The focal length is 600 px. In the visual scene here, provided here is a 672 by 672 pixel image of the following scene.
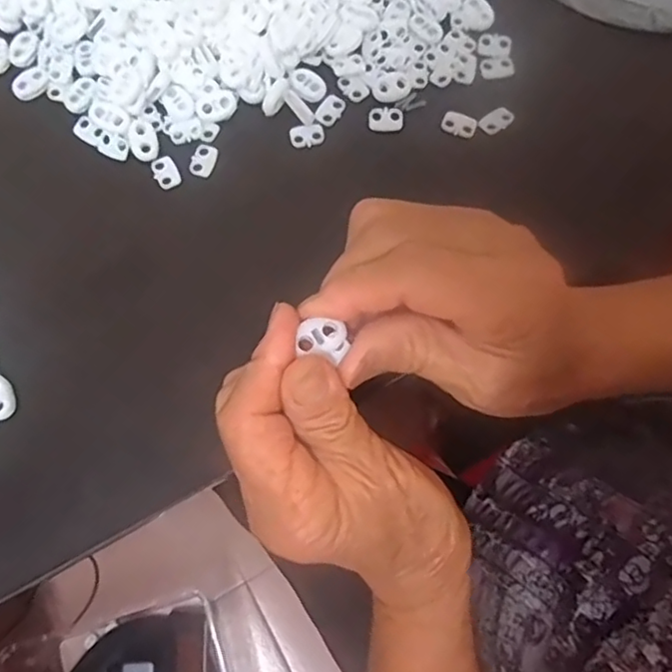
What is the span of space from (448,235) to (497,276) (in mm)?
25

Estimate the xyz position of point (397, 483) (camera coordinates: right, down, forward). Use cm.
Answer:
(2.1, 5.1, 21.0)

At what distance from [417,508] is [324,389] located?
5.4 cm

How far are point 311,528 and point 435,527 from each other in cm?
5.0

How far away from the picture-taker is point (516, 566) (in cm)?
34.1

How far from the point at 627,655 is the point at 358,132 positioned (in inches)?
11.20

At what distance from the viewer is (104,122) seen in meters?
0.322

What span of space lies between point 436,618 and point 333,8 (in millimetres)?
316

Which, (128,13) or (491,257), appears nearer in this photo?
(491,257)

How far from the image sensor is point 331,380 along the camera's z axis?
210 mm

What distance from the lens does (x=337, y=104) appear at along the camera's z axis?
34.1 centimetres

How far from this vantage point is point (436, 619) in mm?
235

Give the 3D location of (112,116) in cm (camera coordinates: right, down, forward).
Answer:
(-12.3, -12.1, 32.3)

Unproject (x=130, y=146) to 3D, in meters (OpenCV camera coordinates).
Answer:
(-0.113, -0.104, 0.324)

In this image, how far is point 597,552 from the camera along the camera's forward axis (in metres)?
0.313

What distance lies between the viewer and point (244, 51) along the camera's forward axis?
328 mm

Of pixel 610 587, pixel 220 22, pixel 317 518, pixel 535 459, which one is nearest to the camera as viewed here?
pixel 317 518

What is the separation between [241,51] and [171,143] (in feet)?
0.208

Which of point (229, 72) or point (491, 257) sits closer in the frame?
point (491, 257)

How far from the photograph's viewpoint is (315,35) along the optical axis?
0.337m

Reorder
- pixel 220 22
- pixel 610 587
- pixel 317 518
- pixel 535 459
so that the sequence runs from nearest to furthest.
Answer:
pixel 317 518, pixel 610 587, pixel 220 22, pixel 535 459

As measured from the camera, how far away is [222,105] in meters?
0.330
